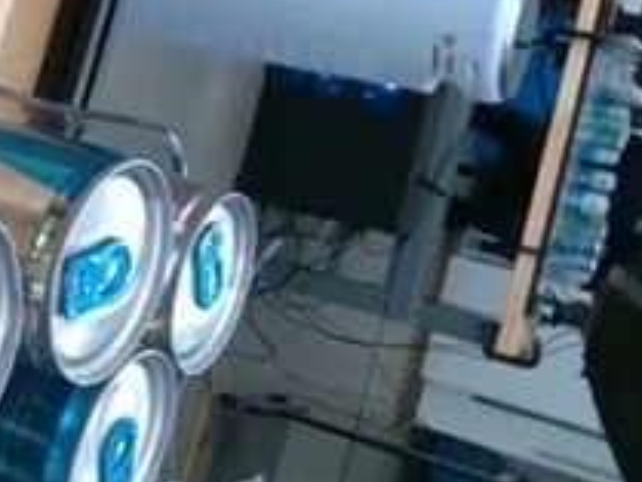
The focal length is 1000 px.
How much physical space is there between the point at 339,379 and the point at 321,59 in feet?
8.591

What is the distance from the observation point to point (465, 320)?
10.265 feet

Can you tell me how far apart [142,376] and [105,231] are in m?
0.054

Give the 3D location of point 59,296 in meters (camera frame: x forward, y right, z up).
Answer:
(0.205, -0.055, -0.012)

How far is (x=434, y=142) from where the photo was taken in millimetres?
3132

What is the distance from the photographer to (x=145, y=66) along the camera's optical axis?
7.256ft

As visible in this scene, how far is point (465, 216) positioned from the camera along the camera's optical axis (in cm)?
332.4

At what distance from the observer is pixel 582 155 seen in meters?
3.226

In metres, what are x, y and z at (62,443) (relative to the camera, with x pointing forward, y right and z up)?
(0.228, -0.060, -0.047)

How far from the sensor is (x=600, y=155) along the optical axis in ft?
10.579

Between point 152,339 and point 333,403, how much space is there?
356.0 cm

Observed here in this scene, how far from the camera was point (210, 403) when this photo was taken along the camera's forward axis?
294.4cm

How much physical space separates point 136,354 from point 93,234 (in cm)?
4.4

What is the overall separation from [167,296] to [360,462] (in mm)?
3948

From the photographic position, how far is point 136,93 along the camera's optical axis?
7.222 feet

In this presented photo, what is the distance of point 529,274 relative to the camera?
302.6 centimetres

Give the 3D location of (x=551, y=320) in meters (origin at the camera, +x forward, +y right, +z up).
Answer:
(3.243, 0.684, -0.236)

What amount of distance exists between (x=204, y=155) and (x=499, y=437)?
2418 mm
